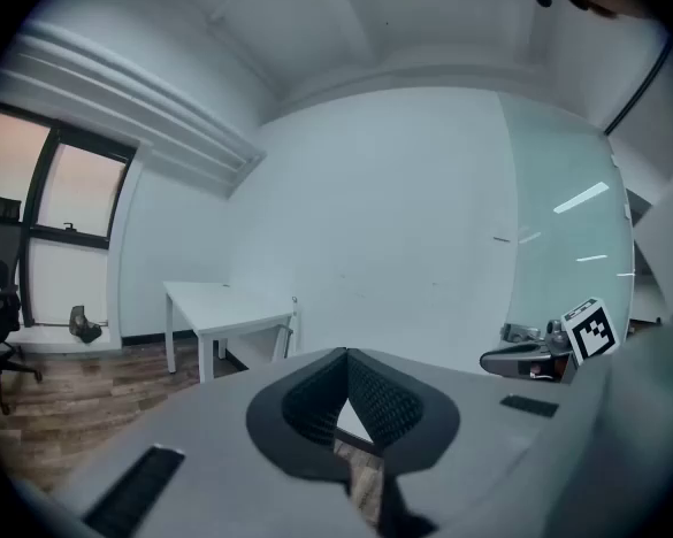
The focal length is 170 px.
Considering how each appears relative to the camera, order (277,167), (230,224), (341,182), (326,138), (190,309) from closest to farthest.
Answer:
(190,309) → (341,182) → (326,138) → (277,167) → (230,224)

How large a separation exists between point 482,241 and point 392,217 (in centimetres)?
48.0

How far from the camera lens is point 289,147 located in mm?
1352

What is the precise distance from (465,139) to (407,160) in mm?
381

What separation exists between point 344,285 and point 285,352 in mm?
588

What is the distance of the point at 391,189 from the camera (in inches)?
35.63

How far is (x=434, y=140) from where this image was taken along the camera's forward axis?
794 millimetres

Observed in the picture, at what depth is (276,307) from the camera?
46.11 inches

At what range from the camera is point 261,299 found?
1.274 m

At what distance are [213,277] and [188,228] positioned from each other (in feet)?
1.942

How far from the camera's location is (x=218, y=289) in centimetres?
124.8

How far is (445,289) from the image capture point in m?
0.752

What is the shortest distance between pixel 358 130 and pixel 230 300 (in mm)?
1493

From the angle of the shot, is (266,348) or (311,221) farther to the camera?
(266,348)

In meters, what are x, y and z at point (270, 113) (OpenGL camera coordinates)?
(-0.870, 1.979, -1.697)

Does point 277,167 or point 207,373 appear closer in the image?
point 207,373

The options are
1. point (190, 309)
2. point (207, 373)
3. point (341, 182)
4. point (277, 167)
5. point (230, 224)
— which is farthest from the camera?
point (230, 224)

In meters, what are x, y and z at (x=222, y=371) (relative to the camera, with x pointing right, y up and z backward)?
(-1.098, -0.987, -1.381)

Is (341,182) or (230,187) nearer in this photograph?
(341,182)

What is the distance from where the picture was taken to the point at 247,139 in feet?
4.122

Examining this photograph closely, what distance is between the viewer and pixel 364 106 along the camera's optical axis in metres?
1.033

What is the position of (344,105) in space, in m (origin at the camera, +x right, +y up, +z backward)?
(0.047, 1.374, -1.120)

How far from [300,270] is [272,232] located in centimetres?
43.5
